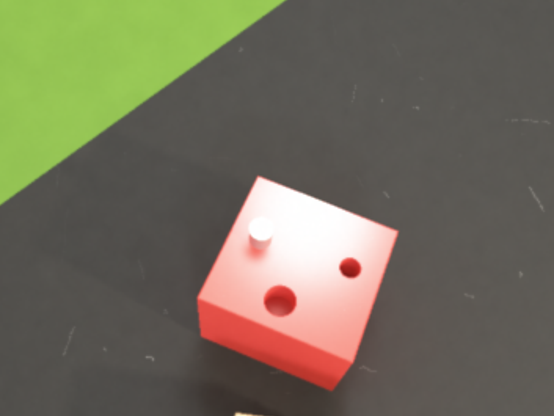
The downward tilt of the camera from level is 63°.
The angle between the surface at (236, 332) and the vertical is 0°.
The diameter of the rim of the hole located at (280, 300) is 1.8 cm.
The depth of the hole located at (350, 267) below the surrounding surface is 2.3 cm.
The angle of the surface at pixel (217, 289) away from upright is 90°.
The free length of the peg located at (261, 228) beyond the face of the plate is 1.3 cm.
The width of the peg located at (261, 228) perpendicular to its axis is 1.3 cm.
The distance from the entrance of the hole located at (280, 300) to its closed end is 1.8 cm.
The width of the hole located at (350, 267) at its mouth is 1.3 cm.
